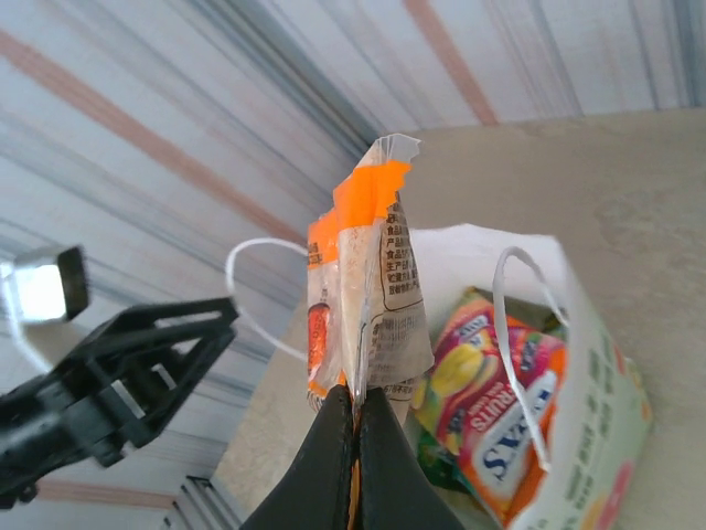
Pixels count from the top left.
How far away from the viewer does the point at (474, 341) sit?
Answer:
36.7 centimetres
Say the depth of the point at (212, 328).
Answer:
27.0 centimetres
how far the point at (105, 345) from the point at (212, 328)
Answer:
6.0 centimetres
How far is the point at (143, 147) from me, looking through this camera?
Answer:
65.6 centimetres
